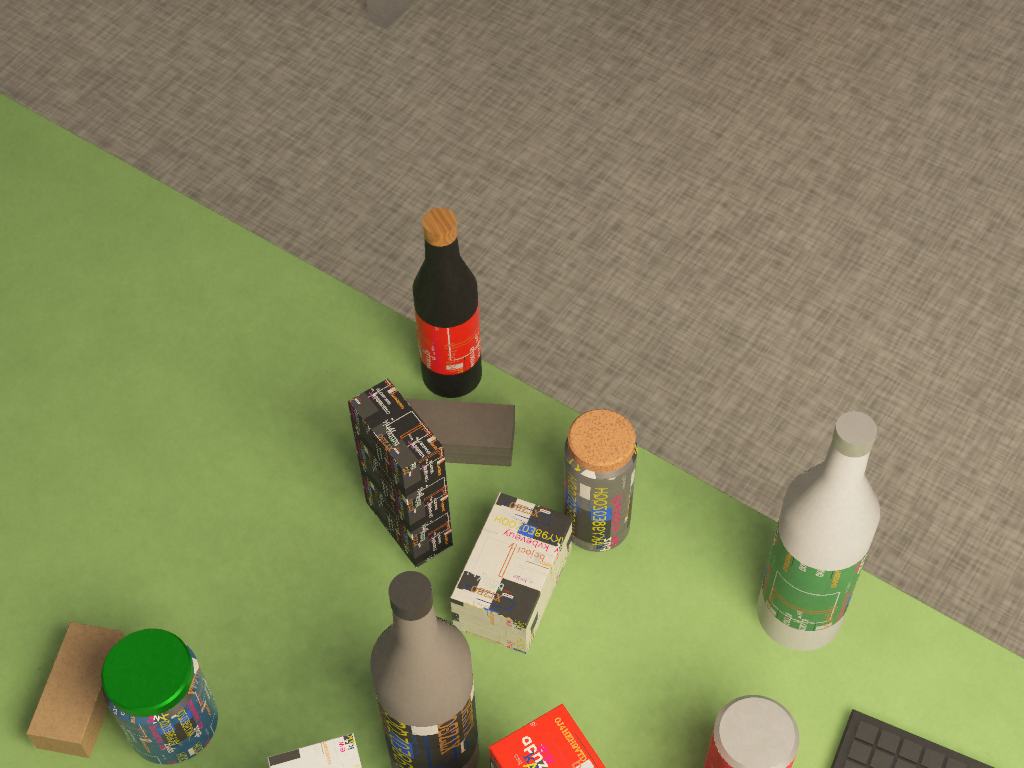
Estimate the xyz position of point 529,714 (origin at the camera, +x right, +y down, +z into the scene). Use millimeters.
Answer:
(15, 285, 1323)

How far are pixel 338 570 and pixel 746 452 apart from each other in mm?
1114

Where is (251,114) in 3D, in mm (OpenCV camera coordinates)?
(-479, -495, 2820)

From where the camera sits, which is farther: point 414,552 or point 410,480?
point 414,552

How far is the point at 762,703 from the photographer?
119.6cm

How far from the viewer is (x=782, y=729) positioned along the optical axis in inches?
46.62

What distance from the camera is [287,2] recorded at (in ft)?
9.82

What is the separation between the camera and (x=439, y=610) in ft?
4.53

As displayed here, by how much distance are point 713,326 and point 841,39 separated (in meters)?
0.74

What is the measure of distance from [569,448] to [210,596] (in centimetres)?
36.2

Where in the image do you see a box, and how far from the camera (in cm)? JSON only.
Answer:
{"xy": [74, 693], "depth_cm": 130.4}

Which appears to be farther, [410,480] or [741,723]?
[410,480]

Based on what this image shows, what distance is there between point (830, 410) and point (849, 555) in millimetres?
1243

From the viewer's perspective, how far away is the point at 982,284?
256.9 cm

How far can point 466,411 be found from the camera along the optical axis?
57.65 inches

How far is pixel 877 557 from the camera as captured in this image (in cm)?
227.9

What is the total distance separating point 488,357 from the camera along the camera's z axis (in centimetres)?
249.8

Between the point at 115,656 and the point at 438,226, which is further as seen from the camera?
the point at 438,226
